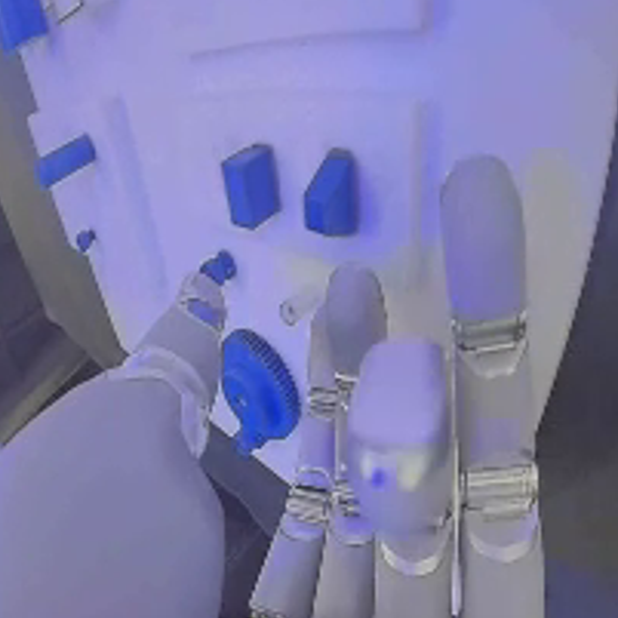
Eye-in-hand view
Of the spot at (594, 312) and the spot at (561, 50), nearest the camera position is the spot at (561, 50).
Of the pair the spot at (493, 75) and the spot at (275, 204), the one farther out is the spot at (275, 204).
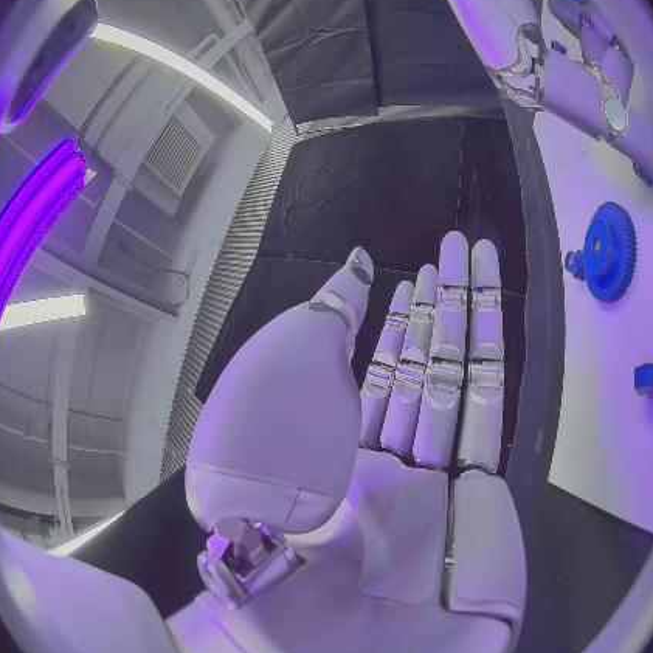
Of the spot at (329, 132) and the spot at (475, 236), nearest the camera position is the spot at (475, 236).
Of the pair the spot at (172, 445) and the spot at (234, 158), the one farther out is the spot at (234, 158).
